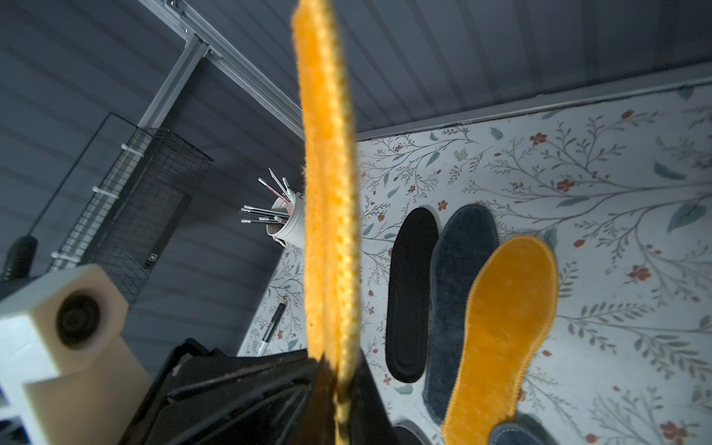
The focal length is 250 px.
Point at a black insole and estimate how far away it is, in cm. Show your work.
Location: (409, 283)
Edges: (388, 293), (429, 296)
Apparent size = sqrt((429 - 388)**2 + (296 - 293)**2) = 41 px
Physical size ~ 6.1 cm
Distance = focal length * physical size / apparent size = 250 * 6.1 / 41 = 37.2 cm
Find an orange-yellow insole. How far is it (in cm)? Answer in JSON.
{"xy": [510, 314], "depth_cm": 27.0}
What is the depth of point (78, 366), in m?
0.092
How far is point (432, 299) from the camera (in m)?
0.337
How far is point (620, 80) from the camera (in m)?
0.310
